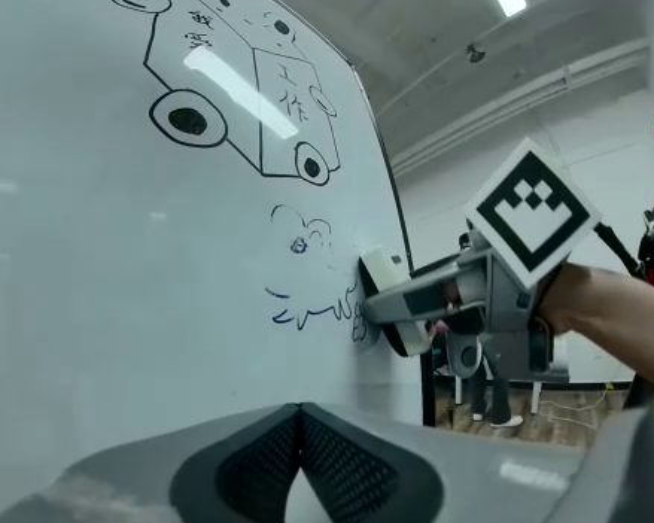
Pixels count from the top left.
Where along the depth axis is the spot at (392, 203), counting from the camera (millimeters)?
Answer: I'd say 380 millimeters.
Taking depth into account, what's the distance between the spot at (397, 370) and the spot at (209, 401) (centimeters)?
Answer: They're about 23.8 centimeters apart.
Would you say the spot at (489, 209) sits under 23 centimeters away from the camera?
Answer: yes
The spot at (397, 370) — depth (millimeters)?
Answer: 261 millimeters.
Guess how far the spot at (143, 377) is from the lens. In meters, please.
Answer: It's roughly 0.067 meters from the lens.
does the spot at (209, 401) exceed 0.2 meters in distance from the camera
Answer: no
